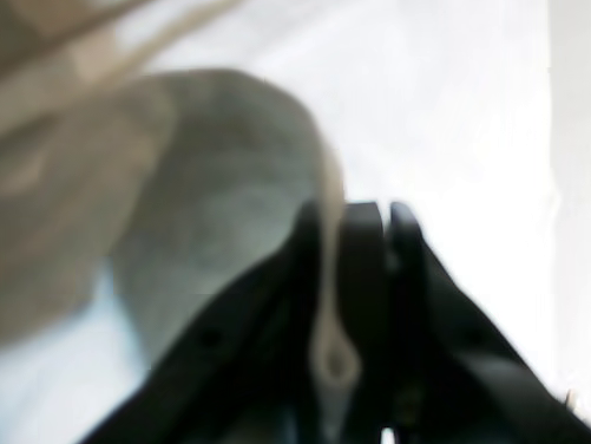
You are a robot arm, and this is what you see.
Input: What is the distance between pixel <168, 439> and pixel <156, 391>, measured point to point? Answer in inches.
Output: Approximately 0.4 in
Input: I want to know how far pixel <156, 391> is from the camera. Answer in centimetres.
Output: Approximately 7.6 cm
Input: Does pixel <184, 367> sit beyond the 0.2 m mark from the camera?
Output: Nope
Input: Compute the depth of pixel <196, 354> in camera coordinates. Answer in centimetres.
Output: Approximately 8.3 cm
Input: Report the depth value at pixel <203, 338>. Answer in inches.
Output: Approximately 3.5 in
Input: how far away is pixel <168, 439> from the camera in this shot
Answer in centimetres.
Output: Approximately 6.8 cm
